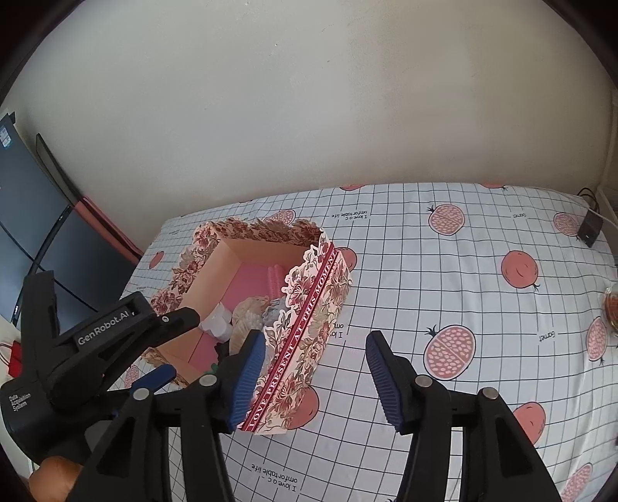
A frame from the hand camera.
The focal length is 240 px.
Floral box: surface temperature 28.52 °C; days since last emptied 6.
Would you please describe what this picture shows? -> A black robotic gripper is held over a table covered with a white checked cloth printed with red fruit, where an open floral-patterned box with a pink interior holds several small items, in front of a plain pale wall.
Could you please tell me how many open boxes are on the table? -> One
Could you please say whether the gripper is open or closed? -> Open
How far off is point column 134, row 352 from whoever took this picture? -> From the viewpoint of this photo, point column 134, row 352 is 11.3cm away.
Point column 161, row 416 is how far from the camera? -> Measured from the camera, point column 161, row 416 is 6.2cm away.
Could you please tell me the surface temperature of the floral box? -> 28.52 °C
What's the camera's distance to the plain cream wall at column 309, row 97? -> The camera is separated from the plain cream wall at column 309, row 97 by 37.1cm.
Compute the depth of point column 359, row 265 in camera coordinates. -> The camera sees point column 359, row 265 at a depth of 35.2cm.
